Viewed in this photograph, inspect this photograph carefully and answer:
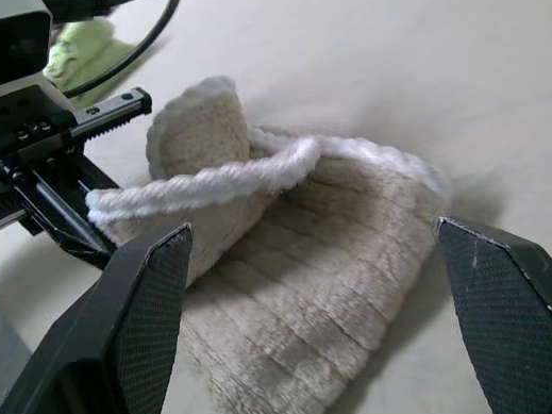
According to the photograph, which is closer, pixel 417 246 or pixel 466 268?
pixel 466 268

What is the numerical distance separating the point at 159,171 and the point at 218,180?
6.0 centimetres

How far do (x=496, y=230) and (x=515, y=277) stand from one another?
0.055 ft

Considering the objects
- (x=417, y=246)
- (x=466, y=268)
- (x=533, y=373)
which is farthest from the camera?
(x=417, y=246)

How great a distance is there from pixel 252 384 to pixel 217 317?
1.17 inches

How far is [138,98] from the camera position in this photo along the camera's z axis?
20.1 centimetres

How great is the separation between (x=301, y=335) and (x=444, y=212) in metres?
0.069

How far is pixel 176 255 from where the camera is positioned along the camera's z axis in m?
0.092

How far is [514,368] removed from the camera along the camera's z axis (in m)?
0.072

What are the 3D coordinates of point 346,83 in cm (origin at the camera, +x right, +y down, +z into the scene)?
(4.3, -7.6, 25.7)

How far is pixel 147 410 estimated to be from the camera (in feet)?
0.230

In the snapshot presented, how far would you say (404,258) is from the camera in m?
0.143

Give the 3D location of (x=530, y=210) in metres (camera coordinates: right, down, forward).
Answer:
(0.093, 0.001, 0.153)

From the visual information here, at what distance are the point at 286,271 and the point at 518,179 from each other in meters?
0.097

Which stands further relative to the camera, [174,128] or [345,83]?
[345,83]

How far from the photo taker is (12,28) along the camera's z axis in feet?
0.485

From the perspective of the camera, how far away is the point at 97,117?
19.0 centimetres

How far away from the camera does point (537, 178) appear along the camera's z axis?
160 millimetres

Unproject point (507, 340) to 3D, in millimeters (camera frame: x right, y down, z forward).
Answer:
(41, 23, 74)

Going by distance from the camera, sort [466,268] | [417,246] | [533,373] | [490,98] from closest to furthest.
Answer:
[533,373], [466,268], [417,246], [490,98]

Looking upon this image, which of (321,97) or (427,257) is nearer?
(427,257)

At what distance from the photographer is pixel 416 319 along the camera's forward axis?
0.142m

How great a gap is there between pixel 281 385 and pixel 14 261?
0.284 m
